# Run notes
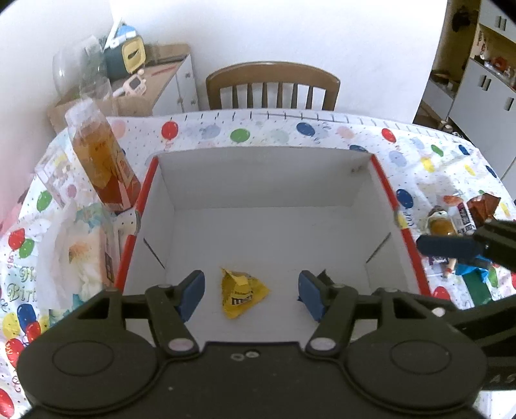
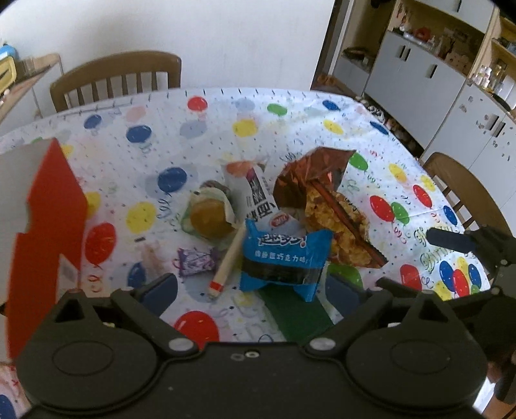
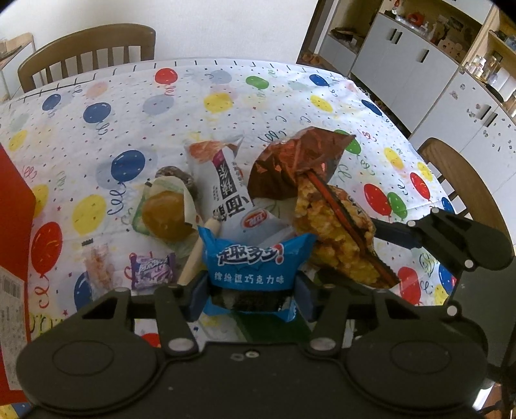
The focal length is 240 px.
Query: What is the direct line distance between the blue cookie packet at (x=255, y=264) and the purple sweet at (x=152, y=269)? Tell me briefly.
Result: The distance is about 0.092 m.
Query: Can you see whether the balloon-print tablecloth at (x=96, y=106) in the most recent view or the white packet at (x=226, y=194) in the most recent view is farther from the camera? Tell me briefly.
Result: The balloon-print tablecloth, I'd say.
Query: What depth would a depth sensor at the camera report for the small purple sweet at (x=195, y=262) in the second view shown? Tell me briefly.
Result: Approximately 0.225 m.
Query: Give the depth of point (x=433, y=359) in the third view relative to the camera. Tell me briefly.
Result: Close to 0.044 m.
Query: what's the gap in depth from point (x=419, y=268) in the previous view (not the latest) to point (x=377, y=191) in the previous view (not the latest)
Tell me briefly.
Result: Approximately 0.075 m.
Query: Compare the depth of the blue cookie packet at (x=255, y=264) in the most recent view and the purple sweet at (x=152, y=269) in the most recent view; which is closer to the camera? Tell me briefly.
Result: Going with the blue cookie packet.
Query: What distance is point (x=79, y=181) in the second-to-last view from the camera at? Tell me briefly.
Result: It's roughly 0.269 m from the lens.
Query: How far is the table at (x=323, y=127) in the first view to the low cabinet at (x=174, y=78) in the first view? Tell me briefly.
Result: Just about 0.543 m.
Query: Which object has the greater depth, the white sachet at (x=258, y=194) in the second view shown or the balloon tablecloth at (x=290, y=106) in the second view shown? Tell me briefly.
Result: The balloon tablecloth is farther.
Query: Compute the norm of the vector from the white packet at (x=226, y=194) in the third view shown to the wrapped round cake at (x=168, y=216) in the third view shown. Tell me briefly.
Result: About 0.047 m apart.
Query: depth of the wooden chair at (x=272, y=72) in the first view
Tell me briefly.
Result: About 0.679 m from the camera.
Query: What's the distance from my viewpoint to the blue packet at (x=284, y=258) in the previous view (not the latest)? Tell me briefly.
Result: The blue packet at (x=284, y=258) in the previous view (not the latest) sits about 0.195 m away.
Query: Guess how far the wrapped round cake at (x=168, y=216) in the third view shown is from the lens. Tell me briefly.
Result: About 0.172 m from the camera.
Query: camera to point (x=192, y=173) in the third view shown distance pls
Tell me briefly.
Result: 0.208 m or so.
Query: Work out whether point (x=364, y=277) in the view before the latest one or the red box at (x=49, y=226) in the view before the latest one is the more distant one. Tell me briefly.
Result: The farther one is point (x=364, y=277) in the view before the latest one.
